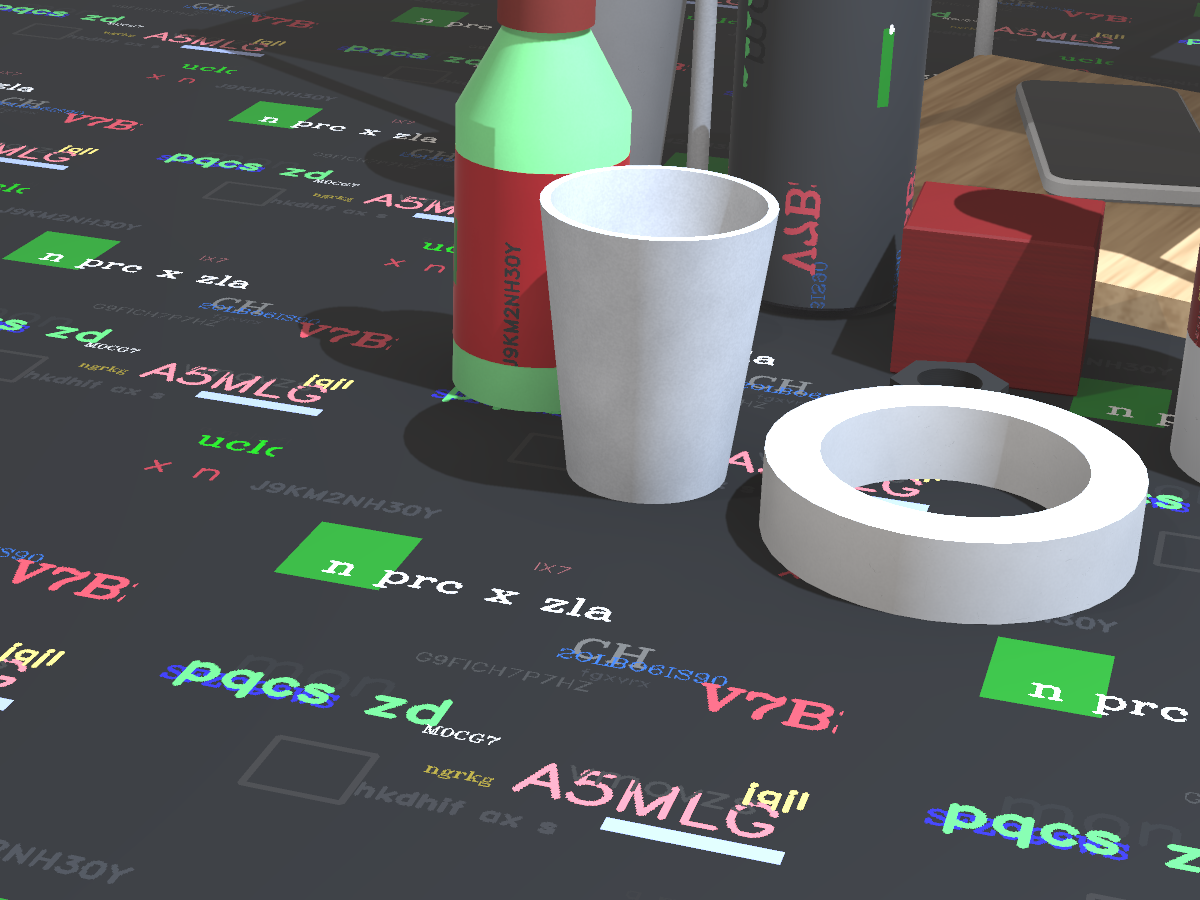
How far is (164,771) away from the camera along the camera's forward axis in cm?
55.0

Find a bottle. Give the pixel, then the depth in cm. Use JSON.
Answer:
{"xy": [503, 166], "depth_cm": 71.9}

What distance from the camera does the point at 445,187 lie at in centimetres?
95.4

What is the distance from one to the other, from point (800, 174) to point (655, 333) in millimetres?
170

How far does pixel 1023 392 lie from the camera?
0.779 metres

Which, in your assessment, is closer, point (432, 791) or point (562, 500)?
point (432, 791)

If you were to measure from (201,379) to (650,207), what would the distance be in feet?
0.528

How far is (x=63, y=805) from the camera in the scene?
536 millimetres

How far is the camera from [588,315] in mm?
667

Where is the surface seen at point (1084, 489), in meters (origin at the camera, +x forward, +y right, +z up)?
(0.675, 0.138, -0.011)

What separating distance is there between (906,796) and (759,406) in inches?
9.05

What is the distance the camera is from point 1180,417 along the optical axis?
0.728 m

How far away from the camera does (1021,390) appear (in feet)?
2.562

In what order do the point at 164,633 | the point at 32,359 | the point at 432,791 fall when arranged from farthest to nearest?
1. the point at 32,359
2. the point at 164,633
3. the point at 432,791

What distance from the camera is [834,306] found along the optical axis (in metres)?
0.830

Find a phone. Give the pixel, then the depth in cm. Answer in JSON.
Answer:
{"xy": [1112, 142], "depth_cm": 97.1}

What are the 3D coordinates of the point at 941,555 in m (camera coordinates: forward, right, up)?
(0.623, 0.090, -0.028)

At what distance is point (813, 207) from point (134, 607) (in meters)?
0.301

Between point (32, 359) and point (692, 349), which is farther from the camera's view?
point (32, 359)
